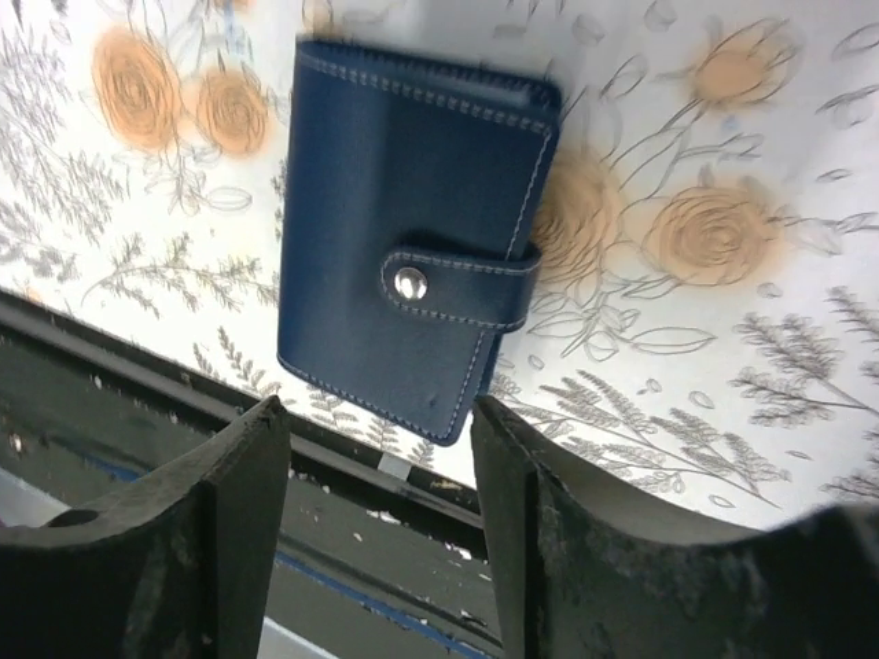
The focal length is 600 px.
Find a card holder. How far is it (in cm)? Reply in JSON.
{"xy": [423, 136], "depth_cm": 15.1}
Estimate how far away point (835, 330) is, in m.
0.146
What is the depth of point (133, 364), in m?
0.285
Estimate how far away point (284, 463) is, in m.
0.140
